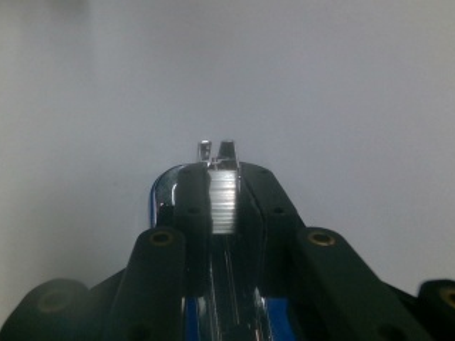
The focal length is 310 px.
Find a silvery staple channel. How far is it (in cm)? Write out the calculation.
Position in the image: (222, 206)
Edges: (222, 169), (222, 233)
Size in pixels = 233 − 169 = 64 px
Physical size ≈ 1.9 cm
Depth = focal length × physical size ÷ size in pixels = 310 × 1.9 ÷ 64 = 9.2 cm
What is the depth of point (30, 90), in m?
0.183
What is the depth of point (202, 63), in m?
0.198
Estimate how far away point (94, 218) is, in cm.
14.7
